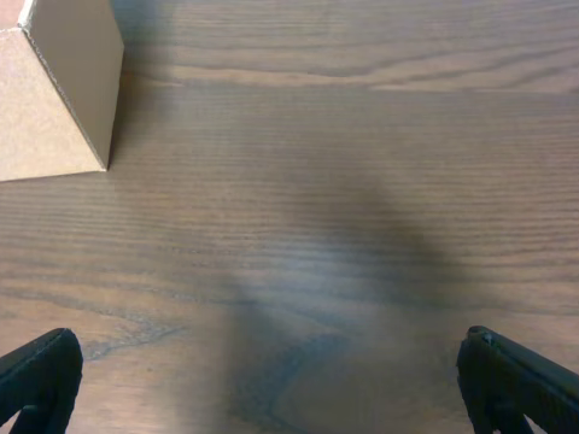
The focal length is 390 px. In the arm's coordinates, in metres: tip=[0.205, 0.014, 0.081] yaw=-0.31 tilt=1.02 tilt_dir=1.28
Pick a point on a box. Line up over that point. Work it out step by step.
Box: pixel (1, 83)
Spot straight below the gripper: (272, 412)
Offset right in the image ≈ -0.128 m
Offset up in the image ≈ 0.132 m
Image right, in the arm's axes = (cos(yaw), sin(yaw)) = (cos(-0.31), sin(-0.31)) = (0.952, -0.305)
Image up, in the arm's axes = (-sin(yaw), cos(yaw)) = (0.305, 0.952)
Move = offset right * image right + offset up * image up = -0.128 * (0.952, -0.305) + 0.132 * (0.305, 0.952) = (-0.082, 0.165) m
Goal = tip + move = (0.205, 0.014) + (-0.082, 0.165) = (0.123, 0.179) m
Length of the move = sqrt((-0.082)^2 + 0.165^2) = 0.184 m
Lined up before moving (within 0.02 m)? 0.184 >= 0.02, so no
